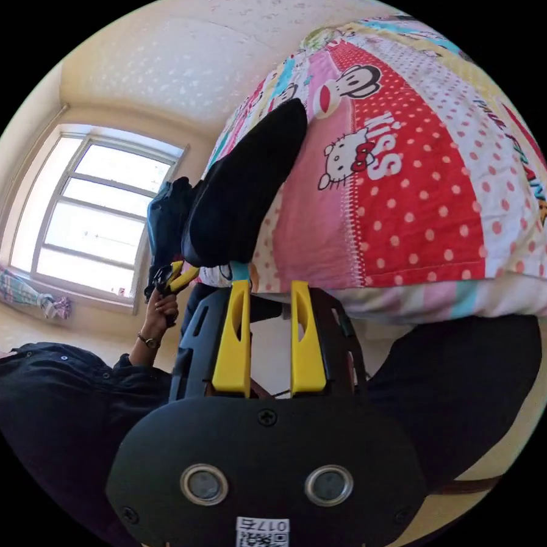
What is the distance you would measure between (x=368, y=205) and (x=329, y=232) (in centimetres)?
4.7

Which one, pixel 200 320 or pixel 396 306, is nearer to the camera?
pixel 200 320

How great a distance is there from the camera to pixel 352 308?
177 mm

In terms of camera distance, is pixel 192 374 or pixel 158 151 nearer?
pixel 192 374

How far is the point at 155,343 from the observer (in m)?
0.366

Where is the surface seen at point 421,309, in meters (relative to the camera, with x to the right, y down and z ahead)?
(0.125, 0.028, 0.111)

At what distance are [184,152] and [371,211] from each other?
7.227 feet

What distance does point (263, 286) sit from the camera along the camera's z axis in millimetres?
251

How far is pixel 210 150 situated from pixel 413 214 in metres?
2.291

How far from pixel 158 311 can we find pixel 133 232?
5.573 ft

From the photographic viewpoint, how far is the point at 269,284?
9.59 inches

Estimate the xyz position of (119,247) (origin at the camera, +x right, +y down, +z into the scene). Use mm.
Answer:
(-1629, -304, 1362)

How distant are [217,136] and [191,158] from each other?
1.380 ft

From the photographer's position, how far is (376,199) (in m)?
0.126

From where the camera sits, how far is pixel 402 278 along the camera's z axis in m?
0.116

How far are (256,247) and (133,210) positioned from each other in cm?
201.6

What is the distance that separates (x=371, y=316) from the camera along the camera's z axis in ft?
0.547

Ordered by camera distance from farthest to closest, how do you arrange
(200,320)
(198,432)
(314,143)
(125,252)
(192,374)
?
1. (125,252)
2. (314,143)
3. (200,320)
4. (192,374)
5. (198,432)

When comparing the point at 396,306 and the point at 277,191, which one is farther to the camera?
the point at 277,191

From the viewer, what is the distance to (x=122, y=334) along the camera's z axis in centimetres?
121.5

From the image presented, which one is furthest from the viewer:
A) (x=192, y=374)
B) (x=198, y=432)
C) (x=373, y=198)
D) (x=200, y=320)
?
(x=373, y=198)

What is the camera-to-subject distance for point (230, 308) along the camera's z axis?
9.0 centimetres

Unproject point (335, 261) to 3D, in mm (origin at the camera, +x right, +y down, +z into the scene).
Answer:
(62, -13, 168)
